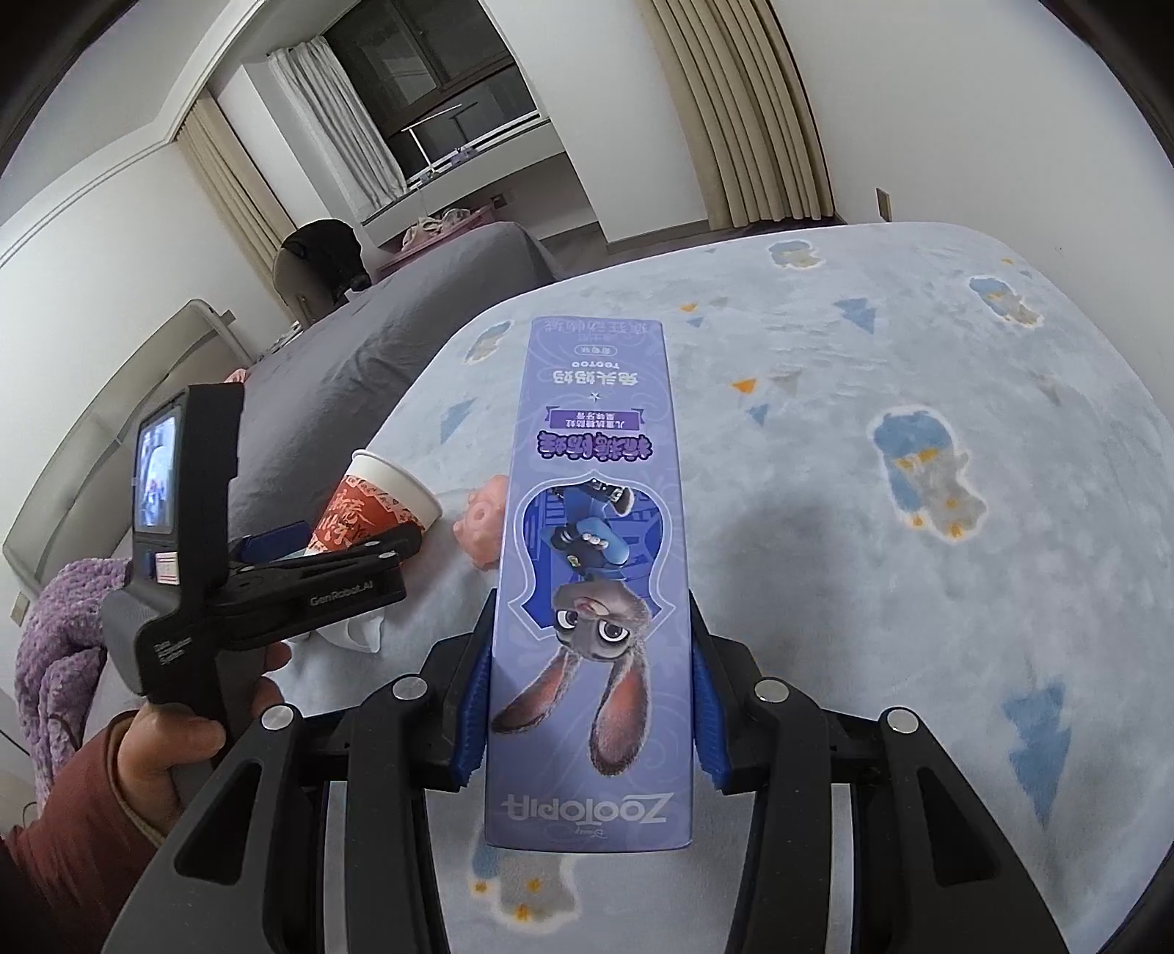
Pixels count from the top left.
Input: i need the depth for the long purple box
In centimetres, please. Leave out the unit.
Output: 8.3
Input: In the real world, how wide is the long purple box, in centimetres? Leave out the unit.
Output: 4.3
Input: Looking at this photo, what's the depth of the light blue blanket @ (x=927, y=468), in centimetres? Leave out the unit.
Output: 17.6
